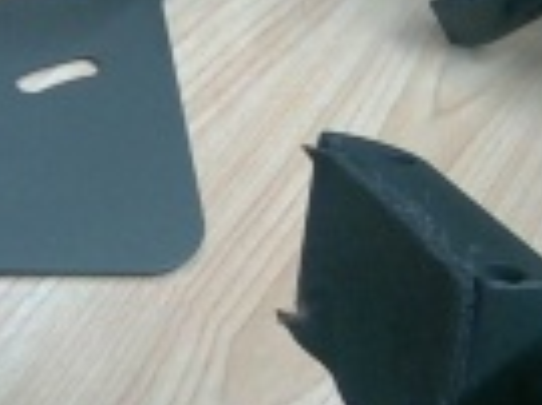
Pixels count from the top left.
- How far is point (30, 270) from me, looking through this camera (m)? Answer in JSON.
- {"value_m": 0.205}
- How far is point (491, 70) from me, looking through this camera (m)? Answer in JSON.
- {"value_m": 0.302}
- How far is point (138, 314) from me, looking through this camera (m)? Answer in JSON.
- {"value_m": 0.209}
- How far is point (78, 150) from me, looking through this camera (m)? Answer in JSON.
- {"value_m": 0.231}
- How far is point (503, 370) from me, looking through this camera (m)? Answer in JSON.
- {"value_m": 0.082}
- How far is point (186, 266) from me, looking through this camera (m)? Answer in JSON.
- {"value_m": 0.222}
